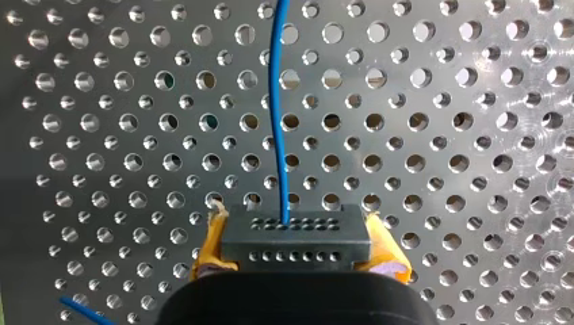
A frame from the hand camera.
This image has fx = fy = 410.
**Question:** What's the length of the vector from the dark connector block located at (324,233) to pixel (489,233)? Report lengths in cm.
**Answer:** approximately 12.7 cm

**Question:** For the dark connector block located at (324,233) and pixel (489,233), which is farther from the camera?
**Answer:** pixel (489,233)

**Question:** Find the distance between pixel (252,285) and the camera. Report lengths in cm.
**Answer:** approximately 8.1 cm

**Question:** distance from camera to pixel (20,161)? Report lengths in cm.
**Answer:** approximately 21.2 cm

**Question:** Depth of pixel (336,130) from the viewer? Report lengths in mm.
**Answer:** approximately 196 mm

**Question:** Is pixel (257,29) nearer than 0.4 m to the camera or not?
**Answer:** yes

